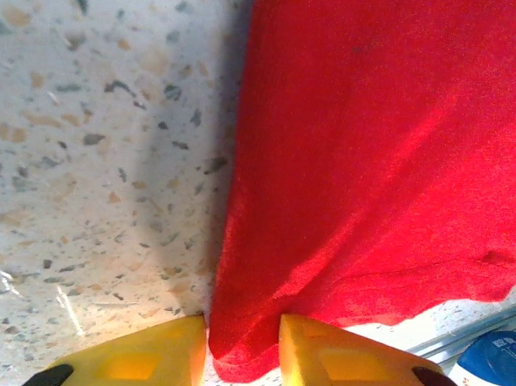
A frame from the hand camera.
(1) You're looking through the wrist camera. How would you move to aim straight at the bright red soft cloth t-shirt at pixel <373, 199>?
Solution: Shift 31 millimeters to the right and 38 millimeters up.
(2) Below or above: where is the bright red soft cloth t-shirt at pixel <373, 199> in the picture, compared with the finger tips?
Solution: In the picture, the bright red soft cloth t-shirt at pixel <373, 199> is above the finger tips.
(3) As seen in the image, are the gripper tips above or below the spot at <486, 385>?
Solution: The gripper tips appear above the spot at <486, 385> in the image.
